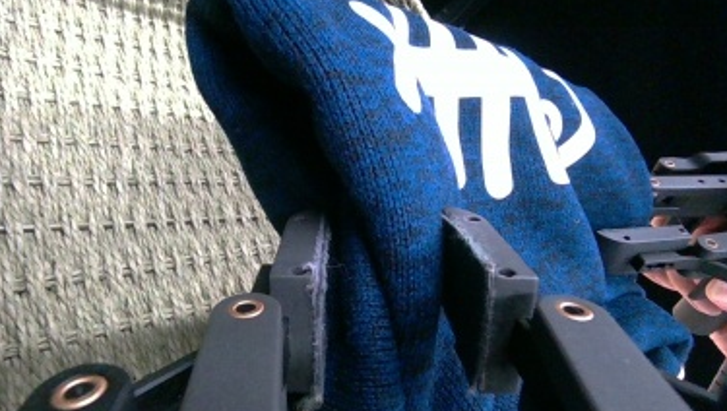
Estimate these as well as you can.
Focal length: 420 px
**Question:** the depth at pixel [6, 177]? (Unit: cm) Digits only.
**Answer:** 19.0

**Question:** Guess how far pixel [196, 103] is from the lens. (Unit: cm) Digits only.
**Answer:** 28.1

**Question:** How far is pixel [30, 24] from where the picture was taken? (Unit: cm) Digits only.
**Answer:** 23.1

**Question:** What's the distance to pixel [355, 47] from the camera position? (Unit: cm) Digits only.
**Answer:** 9.1

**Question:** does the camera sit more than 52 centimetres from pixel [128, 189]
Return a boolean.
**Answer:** false

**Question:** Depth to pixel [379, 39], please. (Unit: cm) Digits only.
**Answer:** 10.0

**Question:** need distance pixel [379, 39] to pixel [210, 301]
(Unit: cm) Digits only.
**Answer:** 17.6

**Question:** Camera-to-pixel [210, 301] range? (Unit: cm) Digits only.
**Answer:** 22.3

